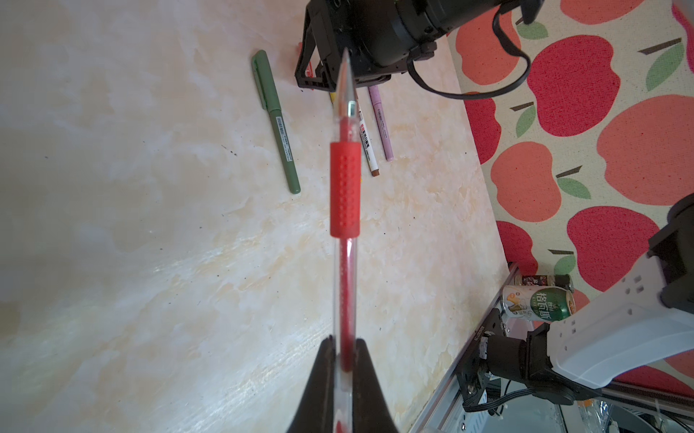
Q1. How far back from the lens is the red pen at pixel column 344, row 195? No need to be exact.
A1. roughly 8cm

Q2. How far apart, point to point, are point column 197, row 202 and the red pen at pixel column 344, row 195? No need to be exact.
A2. roughly 17cm

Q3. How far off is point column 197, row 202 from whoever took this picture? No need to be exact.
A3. roughly 20cm

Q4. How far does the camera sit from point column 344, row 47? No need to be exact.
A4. roughly 18cm

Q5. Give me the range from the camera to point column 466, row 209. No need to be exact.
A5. roughly 51cm

